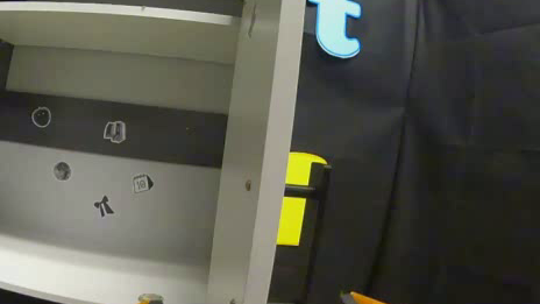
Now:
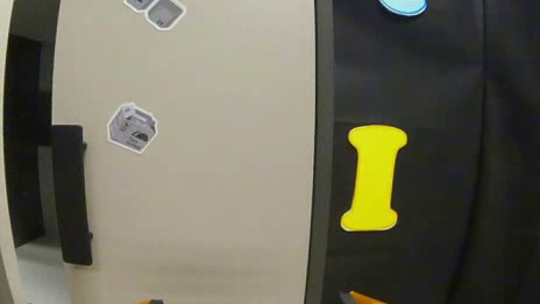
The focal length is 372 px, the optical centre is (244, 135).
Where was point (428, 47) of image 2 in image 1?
[357, 87]
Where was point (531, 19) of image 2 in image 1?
[456, 68]
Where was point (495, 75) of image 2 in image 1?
[415, 115]
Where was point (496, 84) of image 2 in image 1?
[415, 123]
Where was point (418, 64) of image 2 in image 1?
[344, 100]
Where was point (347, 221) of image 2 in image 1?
hidden
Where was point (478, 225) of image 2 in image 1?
[388, 248]
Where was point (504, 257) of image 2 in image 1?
[410, 278]
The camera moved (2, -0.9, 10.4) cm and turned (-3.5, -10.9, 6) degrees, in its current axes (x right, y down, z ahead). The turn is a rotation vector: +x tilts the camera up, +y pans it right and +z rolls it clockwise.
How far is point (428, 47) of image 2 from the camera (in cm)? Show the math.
Same point in image 1: (357, 87)
Lens distortion: too large to triangulate
Estimated depth ~ 97.6 cm
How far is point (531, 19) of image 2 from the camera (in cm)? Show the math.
Same point in image 1: (456, 68)
Lens distortion: too large to triangulate
Estimated depth ~ 77.8 cm
